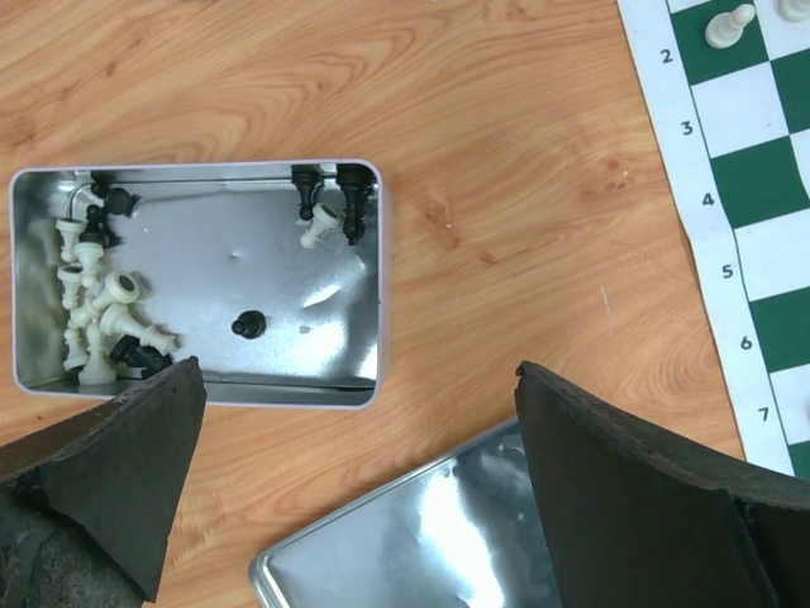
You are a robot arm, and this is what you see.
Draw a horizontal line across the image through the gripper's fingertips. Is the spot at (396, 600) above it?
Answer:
No.
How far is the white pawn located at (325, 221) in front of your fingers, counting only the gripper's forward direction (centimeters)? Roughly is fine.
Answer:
14 centimeters.
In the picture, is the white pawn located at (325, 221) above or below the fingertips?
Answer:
In the picture, the white pawn located at (325, 221) is above the fingertips.
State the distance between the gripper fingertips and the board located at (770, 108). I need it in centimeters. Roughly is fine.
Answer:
Roughly 26 centimeters.
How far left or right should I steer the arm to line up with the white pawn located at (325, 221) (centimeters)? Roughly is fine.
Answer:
Around 2 centimeters left.
